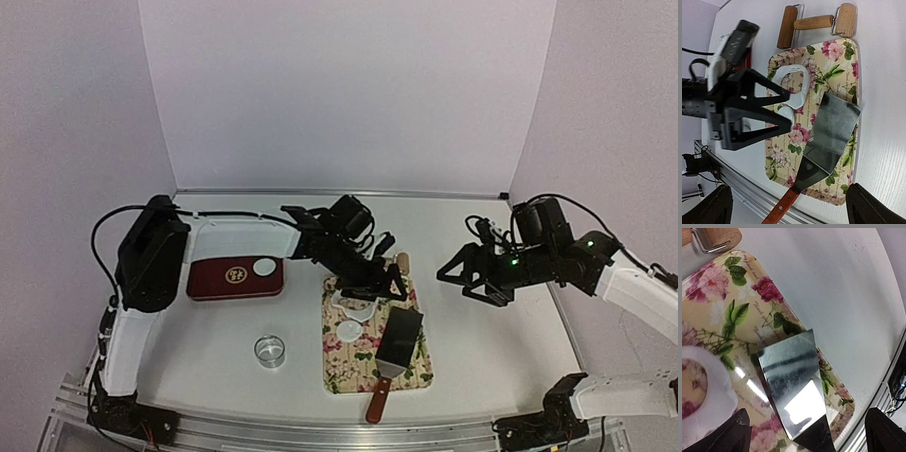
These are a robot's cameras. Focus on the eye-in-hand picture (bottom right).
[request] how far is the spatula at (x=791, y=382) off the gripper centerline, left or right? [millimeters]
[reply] That's 21mm to the left.
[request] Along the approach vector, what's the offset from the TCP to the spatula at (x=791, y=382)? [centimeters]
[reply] That'd be 7.2cm.
